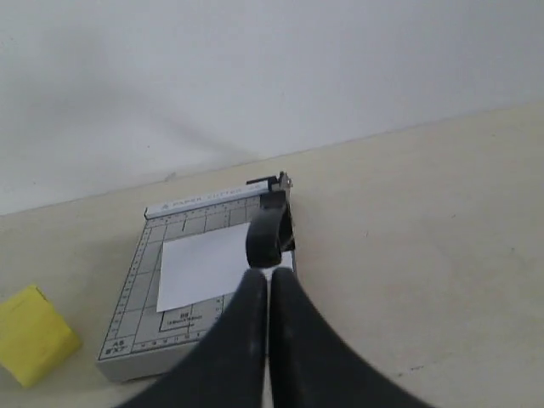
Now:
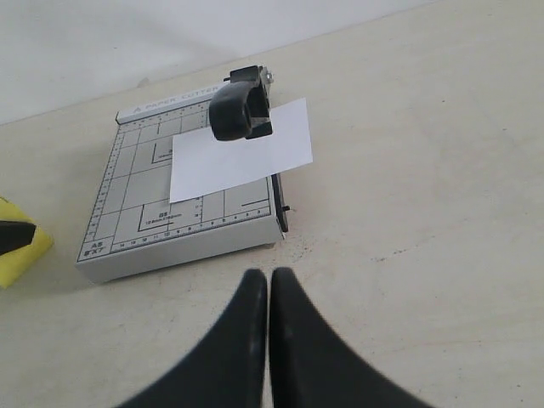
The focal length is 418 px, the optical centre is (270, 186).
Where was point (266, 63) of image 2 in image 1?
[286, 168]
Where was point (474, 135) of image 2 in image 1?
[484, 251]
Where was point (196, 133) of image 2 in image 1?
[219, 233]
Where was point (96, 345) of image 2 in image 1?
out of view
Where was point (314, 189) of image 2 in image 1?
[330, 295]
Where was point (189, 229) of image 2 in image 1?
hidden
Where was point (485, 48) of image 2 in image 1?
[491, 166]
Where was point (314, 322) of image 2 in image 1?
on the gripper
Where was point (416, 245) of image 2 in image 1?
[431, 363]
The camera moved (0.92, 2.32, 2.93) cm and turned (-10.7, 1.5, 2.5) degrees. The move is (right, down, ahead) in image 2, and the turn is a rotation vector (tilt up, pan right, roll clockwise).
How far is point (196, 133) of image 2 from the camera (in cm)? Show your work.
Match in image 1: (219, 233)
Lens distortion: small
Without the rotation = (219, 233) rotated by (10.7, -1.5, -2.5) degrees = (208, 157)
Parallax in y = 157 - 133 = 24 px
Pixels from centre = 157 - 186 = -29 px
Depth = (focal length * move down - pixels from centre * move ahead) / parallax = (418 * 2.32 - (-29) * 2.93) / 24 = (969.76 - (-84.97)) / 24 = 1054.73 / 24 = 43.9 cm
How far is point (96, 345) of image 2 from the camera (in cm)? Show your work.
Match in image 1: out of view, so can't triangulate
Estimated depth ≈ 33.7 cm
